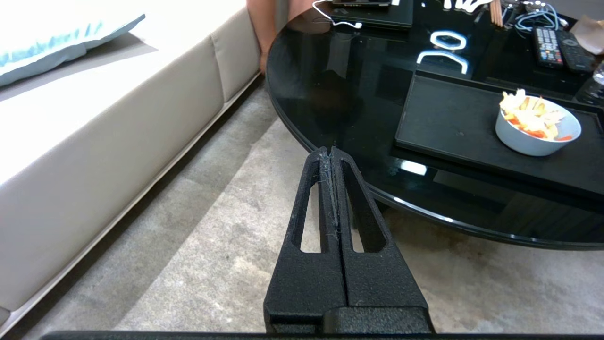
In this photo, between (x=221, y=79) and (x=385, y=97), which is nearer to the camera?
(x=385, y=97)

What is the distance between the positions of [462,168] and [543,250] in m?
0.616

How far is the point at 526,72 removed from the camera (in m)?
0.700

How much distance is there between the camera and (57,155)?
57.1cm

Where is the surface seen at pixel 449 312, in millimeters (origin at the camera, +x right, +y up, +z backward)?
(367, -337, -763)

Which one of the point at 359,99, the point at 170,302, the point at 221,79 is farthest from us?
the point at 221,79

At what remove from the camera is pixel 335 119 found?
1.891ft

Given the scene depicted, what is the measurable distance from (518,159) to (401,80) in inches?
11.14

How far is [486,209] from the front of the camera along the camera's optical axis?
1.440ft

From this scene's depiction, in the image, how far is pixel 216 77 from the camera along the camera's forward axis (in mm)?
1013

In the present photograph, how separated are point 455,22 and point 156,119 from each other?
2.867 ft

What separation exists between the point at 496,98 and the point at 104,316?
101.8 cm

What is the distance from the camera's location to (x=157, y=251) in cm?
86.6

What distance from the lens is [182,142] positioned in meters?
0.935

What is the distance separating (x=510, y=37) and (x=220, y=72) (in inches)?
33.72

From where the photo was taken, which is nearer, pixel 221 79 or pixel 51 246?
pixel 51 246

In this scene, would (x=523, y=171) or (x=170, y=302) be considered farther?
(x=170, y=302)

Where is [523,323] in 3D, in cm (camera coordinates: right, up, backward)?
(53.9, -35.8, -74.6)

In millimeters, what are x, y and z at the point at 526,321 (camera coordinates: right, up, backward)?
(550, -353, -749)

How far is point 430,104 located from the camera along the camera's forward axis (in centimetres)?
60.1

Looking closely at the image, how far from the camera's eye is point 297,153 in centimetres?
113.4

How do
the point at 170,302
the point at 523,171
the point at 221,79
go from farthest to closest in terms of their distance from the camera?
1. the point at 221,79
2. the point at 170,302
3. the point at 523,171

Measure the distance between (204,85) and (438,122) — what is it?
704mm
